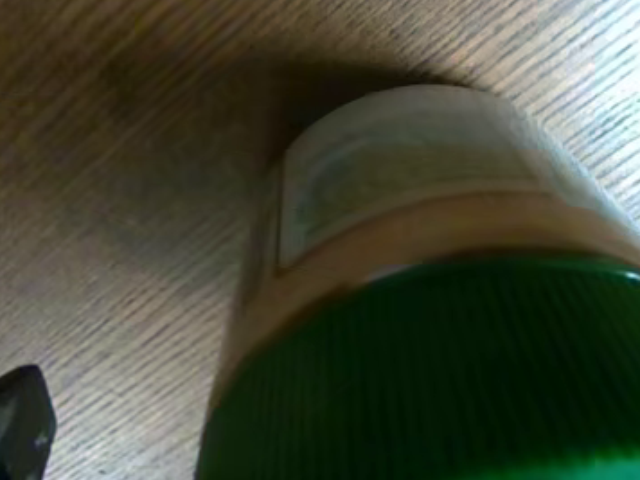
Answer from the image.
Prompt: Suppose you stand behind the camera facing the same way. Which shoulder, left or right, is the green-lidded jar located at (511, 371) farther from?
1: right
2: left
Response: 2

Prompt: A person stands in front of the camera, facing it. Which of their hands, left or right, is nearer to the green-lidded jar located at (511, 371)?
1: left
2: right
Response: 1

